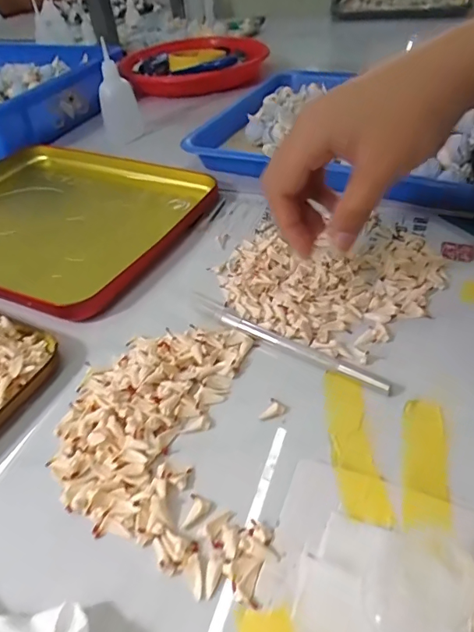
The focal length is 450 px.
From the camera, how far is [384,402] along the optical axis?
241 millimetres

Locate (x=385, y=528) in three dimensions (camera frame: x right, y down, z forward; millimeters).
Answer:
(62, 89, 190)

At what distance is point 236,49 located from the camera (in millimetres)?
707

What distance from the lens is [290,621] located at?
0.558 feet

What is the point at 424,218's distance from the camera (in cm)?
36.6

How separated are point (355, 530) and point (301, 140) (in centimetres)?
19.1

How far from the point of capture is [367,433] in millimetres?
228

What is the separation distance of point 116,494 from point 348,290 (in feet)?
0.609

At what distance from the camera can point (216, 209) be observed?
0.402 metres

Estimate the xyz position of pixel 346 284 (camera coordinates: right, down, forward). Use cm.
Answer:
(7.4, -2.1, 30.7)

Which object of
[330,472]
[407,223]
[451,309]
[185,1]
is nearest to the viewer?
[330,472]

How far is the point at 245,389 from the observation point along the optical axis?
0.257m

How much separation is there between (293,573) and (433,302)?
0.616 feet

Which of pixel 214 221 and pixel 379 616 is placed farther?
pixel 214 221

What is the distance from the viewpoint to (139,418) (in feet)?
0.776

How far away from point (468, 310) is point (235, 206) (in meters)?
0.209

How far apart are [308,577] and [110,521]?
3.49 inches

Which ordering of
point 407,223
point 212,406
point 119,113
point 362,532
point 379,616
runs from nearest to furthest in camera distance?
point 379,616 → point 362,532 → point 212,406 → point 407,223 → point 119,113

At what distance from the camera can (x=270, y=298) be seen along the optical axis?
304mm

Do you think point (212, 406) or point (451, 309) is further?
point (451, 309)

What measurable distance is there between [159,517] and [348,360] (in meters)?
0.134

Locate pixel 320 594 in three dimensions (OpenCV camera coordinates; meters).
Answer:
(0.032, 0.107, 0.174)

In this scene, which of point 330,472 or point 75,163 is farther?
point 75,163
